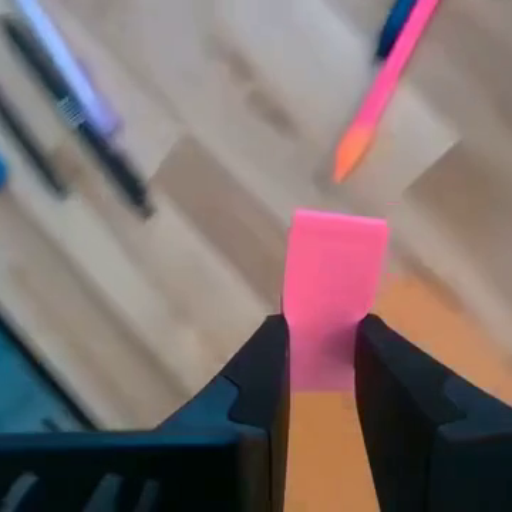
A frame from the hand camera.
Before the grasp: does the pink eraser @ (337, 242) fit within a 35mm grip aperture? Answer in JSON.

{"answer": true}

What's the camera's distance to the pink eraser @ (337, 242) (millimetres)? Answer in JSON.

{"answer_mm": 99}

